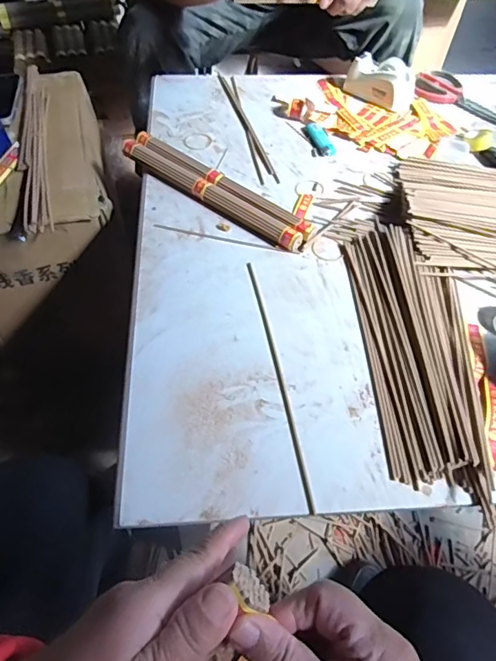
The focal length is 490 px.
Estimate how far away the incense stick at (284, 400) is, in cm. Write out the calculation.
Edge pixels: (250, 262), (314, 514)
Real span ≈ 28.6 cm
Span in the image = sqrt((314 - 250)^2 + (514 - 262)^2) = 260 px
Depth = focal length * real span / span in the image = 490 * 28.6 / 260 = 53.9 cm
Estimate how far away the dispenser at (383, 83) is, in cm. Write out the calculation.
Edge pixels: (348, 70), (414, 95)
Real span ≈ 12.4 cm
Span in the image = sqrt((414 - 348)^2 + (95 - 70)^2) = 71 px
Depth = focal length * real span / span in the image = 490 * 12.4 / 71 = 85.6 cm
